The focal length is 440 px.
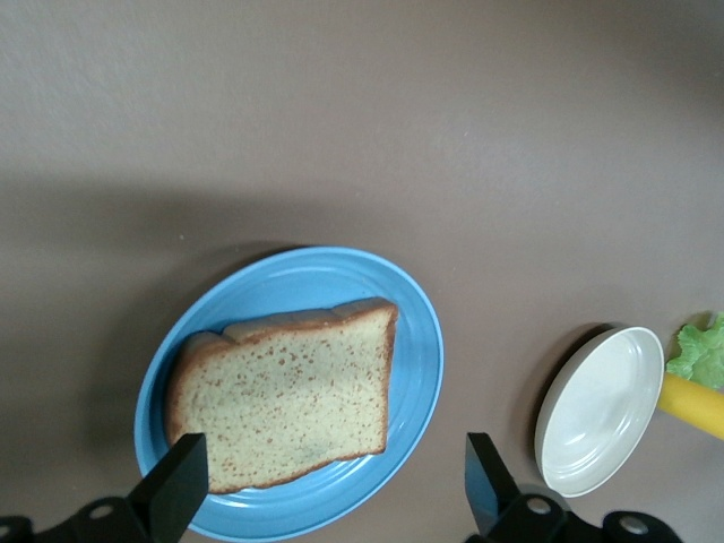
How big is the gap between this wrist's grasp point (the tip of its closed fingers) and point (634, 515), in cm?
9.8

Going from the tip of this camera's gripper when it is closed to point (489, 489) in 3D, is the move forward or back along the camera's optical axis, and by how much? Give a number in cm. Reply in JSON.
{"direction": "back", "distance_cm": 4.7}

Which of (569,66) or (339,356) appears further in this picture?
(569,66)

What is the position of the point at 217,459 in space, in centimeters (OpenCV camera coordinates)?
(-8.7, 10.8, 25.6)

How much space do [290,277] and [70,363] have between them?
0.12 m

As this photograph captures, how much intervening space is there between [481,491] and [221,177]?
0.20 m

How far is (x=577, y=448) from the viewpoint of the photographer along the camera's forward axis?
1.637 feet

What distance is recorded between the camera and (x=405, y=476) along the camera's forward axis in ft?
1.23

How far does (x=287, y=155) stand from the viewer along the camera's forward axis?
0.25 meters

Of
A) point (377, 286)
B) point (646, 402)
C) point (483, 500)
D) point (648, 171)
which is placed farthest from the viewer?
point (646, 402)

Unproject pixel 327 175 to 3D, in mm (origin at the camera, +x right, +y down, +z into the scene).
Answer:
(-23, -62, 269)

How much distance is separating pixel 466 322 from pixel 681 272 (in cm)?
33.7

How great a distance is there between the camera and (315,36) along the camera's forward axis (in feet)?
0.80

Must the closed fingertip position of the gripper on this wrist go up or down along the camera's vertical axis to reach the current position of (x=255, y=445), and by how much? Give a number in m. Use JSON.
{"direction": "down", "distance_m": 0.041}

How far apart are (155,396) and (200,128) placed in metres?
0.14

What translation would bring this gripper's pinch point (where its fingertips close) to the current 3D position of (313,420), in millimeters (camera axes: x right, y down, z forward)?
(-23, 30, 118)

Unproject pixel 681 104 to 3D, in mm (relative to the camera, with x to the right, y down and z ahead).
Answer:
(313, -170, 431)

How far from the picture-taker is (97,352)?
231mm

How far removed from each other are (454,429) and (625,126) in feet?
1.04

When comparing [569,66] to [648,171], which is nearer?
[569,66]

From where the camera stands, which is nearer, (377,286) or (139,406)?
(139,406)

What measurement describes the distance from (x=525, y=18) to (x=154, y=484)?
1.161 ft

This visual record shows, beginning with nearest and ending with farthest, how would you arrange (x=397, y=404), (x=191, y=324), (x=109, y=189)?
(x=109, y=189), (x=191, y=324), (x=397, y=404)

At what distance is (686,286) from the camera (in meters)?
0.54

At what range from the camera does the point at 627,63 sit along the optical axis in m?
0.38

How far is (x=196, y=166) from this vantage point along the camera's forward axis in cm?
23.1

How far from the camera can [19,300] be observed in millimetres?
208
